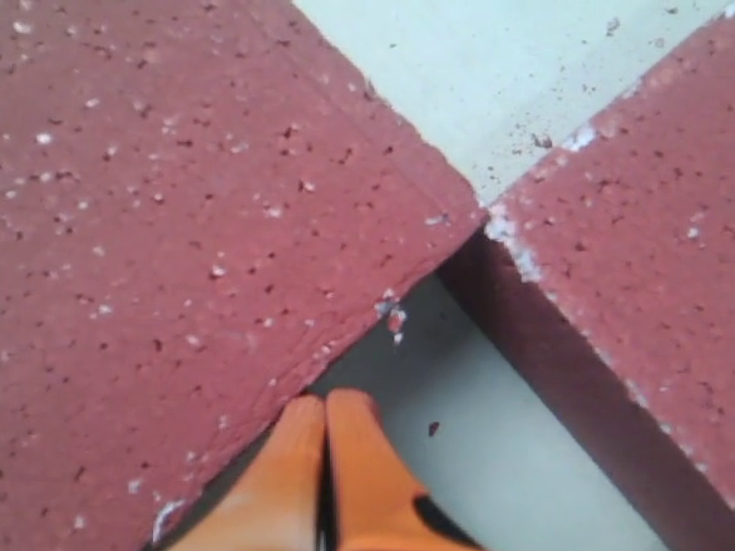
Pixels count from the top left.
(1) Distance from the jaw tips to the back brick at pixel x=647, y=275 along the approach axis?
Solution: Approximately 1.3 cm
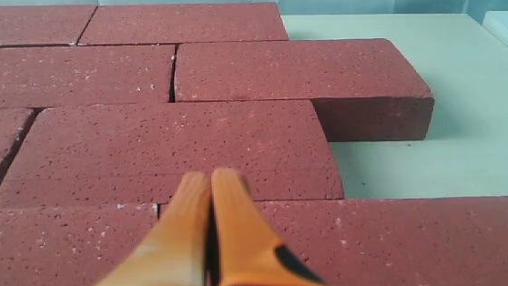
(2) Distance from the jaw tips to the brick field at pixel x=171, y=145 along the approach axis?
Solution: Approximately 21.0 cm
